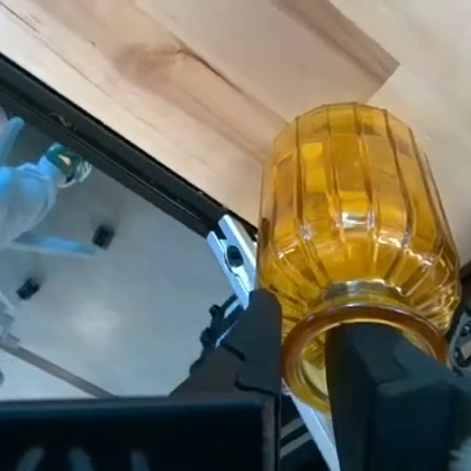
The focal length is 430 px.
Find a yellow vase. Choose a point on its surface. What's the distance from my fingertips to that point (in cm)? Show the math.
Where the fingertips would meet: at (299, 308), depth ~ 10.9 cm
Yellow vase: at (359, 261), depth ~ 10.0 cm
Ahead = object depth - fingertip depth = 10.0 - 10.9 = -0.9 cm
Right of the fingertips ~ 1.3 cm
Down from the fingertips ~ -1.3 cm
Straight-line distance = sqrt(ahead**2 + right**2 + down**2) = sqrt((-0.9)**2 + 1.3**2 + (-1.3)**2) = 2.0 cm
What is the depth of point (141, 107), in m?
0.181
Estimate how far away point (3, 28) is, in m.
0.170
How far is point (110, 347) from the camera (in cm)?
138.4
